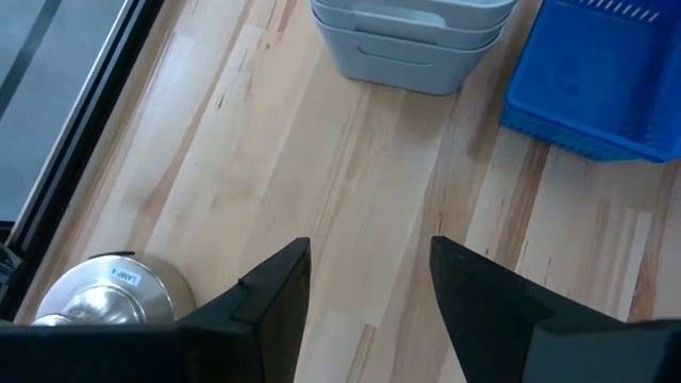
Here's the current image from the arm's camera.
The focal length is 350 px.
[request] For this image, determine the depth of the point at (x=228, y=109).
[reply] 0.330 meters
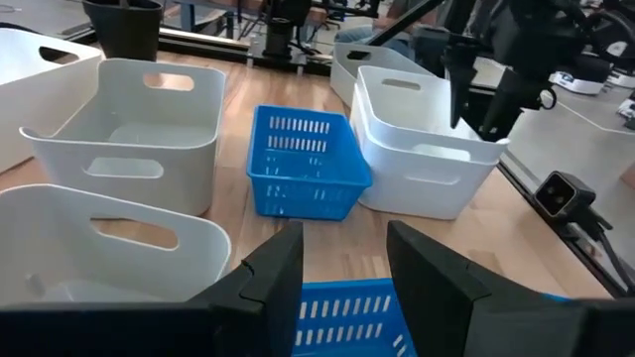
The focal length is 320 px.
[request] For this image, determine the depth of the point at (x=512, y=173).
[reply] 0.487 meters
